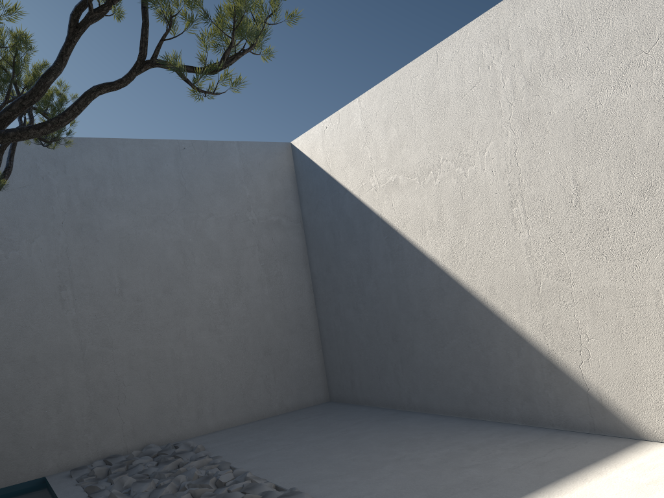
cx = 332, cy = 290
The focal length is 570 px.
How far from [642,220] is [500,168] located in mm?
1010

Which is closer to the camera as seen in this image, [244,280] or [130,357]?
[130,357]

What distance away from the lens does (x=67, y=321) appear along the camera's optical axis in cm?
474

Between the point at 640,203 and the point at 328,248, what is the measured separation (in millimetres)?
3107

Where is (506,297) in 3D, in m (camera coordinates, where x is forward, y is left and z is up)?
(3.90, -1.18, -0.05)

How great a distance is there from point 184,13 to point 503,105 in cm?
278

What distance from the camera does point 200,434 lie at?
206 inches

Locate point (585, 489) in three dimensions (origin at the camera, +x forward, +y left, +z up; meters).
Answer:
(2.63, -1.16, -0.91)

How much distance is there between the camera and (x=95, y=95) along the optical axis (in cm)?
144

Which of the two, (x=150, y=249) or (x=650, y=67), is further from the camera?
(x=150, y=249)

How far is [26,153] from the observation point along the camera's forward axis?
15.4 ft

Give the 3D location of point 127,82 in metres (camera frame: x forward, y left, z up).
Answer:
(1.45, 0.52, 0.53)

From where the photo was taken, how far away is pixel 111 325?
4.93 metres

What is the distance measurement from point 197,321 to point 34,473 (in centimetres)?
178

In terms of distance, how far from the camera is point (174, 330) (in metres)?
5.21

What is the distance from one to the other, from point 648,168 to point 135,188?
159 inches

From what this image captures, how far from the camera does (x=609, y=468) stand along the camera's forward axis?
9.36 ft

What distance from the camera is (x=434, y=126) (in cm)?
428

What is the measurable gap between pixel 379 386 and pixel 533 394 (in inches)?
67.0

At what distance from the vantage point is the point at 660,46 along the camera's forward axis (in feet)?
9.49

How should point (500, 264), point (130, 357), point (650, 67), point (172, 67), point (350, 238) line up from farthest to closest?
1. point (350, 238)
2. point (130, 357)
3. point (500, 264)
4. point (650, 67)
5. point (172, 67)

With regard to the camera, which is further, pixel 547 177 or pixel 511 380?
pixel 511 380

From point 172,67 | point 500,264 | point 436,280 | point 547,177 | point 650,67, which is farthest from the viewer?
point 436,280
